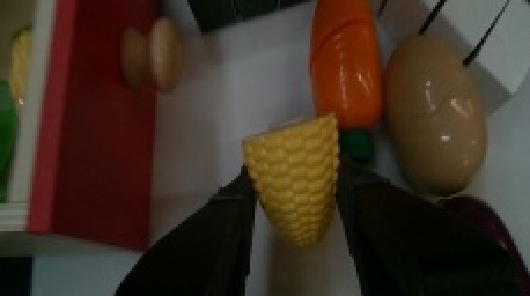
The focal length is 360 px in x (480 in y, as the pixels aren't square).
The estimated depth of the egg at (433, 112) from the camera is 14.8 cm.
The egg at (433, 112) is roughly 3.8 cm across.
